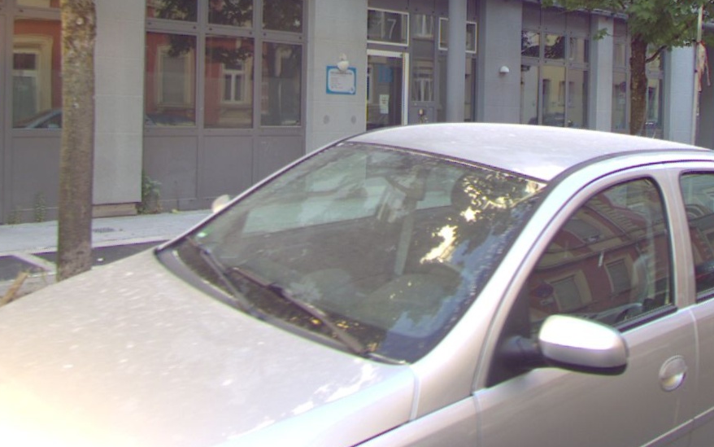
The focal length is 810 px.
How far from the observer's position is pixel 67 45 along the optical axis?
5.29 metres

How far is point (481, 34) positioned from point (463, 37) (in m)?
1.43

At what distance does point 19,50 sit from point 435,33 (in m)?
12.4

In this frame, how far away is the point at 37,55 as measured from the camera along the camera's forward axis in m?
19.8

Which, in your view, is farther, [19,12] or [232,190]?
[19,12]

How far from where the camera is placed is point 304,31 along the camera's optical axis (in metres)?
11.7

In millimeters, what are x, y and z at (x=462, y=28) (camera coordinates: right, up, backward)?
(1709, 3036, -12826)

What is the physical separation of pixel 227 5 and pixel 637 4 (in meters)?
7.47

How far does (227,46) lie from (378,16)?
3311mm

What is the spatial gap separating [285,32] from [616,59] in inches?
349

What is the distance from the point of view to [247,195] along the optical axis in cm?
308

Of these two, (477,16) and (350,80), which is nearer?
(350,80)

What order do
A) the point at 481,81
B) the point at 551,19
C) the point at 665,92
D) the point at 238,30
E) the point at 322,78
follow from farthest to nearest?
the point at 665,92
the point at 551,19
the point at 481,81
the point at 322,78
the point at 238,30

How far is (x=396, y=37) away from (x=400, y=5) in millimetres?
2738

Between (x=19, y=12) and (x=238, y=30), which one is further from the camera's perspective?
(x=19, y=12)

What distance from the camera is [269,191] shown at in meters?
2.99

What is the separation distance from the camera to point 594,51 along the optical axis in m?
17.0

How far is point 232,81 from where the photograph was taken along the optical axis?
1110 centimetres

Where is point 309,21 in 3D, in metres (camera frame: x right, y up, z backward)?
(-0.71, 2.88, -11.76)

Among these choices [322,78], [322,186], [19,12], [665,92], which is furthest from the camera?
[665,92]

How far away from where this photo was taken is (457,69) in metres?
12.9

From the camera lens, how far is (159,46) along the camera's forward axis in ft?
49.7

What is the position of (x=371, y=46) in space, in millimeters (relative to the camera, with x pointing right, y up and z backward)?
(233, 2723, -12744)
